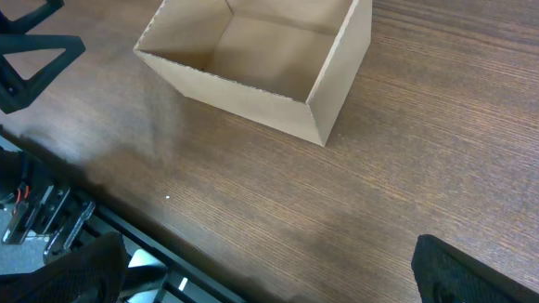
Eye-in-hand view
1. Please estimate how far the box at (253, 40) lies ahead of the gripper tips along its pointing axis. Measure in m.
0.330 meters
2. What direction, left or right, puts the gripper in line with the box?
left
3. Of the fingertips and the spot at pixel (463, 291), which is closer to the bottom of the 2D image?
the spot at pixel (463, 291)
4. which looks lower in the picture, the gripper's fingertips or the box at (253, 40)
the gripper's fingertips
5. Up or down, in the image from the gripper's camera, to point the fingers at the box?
up
